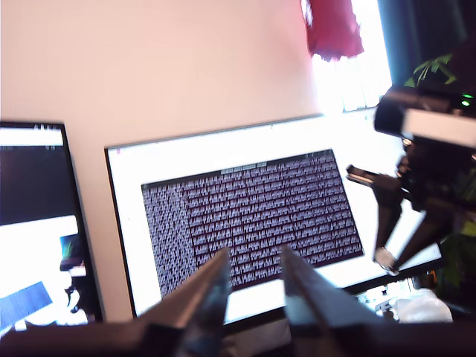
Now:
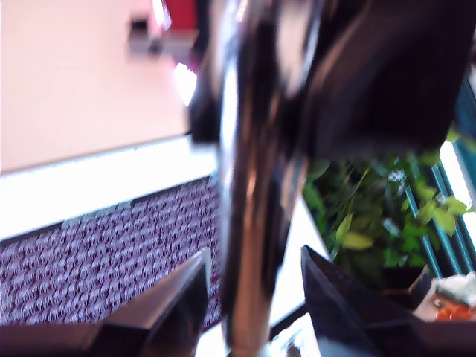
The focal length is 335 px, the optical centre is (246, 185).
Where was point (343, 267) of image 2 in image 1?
[452, 251]
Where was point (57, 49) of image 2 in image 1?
[225, 41]
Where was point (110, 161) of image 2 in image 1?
[256, 130]
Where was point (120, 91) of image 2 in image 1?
[267, 75]
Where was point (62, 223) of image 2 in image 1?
[221, 171]
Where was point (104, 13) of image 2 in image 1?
[262, 9]
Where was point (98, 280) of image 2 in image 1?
[240, 213]
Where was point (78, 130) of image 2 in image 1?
[234, 105]
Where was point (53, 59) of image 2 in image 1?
[222, 50]
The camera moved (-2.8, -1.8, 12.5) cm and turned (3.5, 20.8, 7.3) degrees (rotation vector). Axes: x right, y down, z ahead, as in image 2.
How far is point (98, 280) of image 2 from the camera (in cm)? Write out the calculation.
In image 1: (240, 213)
Lens distortion: small
Without the rotation = (240, 213) rotated by (-3.5, -20.8, -7.3) degrees = (117, 246)
Parallax in y = 246 - 280 = -34 px
Pixels from centre = 246 - 185 = 61 px
Depth = (focal length · move down - pixels from centre · move ahead) / parallax = (335 · (-1.8) - 61 · 12.5) / (-34) = (-603 - 762.5) / (-34) = -1365.5 / (-34) = 40.2 cm
